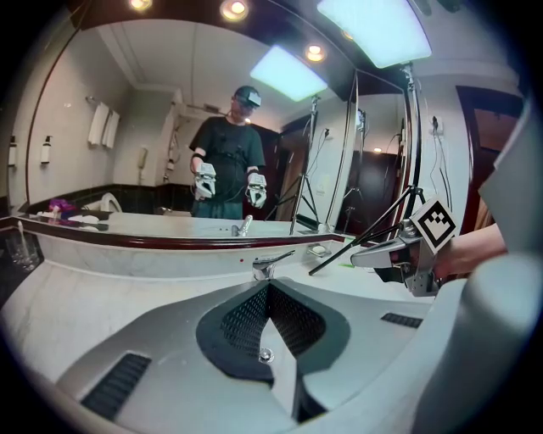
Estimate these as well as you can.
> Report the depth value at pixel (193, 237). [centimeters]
About 30.3 centimeters
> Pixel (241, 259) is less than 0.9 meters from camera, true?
Yes
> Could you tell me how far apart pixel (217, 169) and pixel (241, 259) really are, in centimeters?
About 65.8 centimeters
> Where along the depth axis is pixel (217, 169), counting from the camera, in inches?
About 31.4 inches
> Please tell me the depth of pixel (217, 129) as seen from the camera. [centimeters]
About 72.7 centimeters
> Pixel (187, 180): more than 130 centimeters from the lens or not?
Yes
